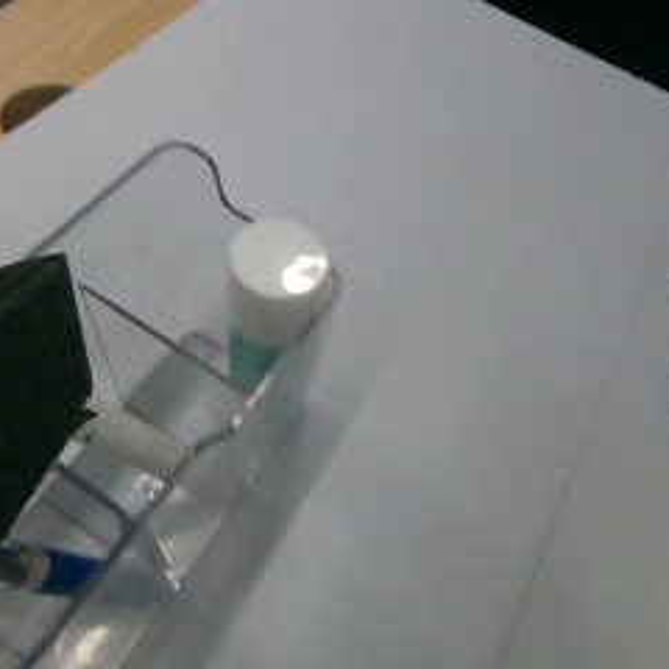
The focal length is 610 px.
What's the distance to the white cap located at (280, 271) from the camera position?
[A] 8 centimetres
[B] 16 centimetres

B

